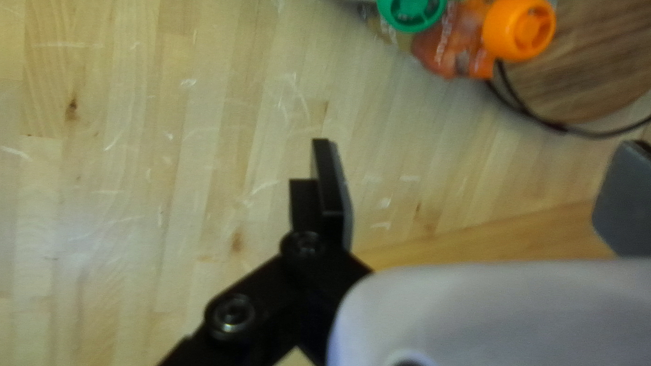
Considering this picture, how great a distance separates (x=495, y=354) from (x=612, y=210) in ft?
0.355

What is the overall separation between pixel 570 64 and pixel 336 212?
0.371 meters

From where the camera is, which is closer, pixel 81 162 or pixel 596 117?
pixel 81 162

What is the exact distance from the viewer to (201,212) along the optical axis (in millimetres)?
393

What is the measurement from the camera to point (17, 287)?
14.49 inches

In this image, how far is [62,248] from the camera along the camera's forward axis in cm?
36.7

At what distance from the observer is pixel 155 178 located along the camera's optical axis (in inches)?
14.50

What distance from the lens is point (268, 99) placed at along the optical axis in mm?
372

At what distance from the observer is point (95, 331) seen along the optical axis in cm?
40.8

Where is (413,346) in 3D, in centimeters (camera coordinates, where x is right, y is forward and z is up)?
(1.4, 8.0, -2.6)

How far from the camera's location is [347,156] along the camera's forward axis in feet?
1.365

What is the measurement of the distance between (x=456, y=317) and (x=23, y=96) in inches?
13.22

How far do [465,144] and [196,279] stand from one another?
0.270 m

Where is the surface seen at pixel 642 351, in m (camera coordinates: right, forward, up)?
(0.045, 0.076, -0.024)

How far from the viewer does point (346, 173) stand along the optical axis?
423 mm

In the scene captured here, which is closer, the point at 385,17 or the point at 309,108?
the point at 385,17

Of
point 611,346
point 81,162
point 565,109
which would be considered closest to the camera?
point 611,346

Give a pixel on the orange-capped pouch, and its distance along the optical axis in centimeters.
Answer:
(448,47), 28.5 centimeters
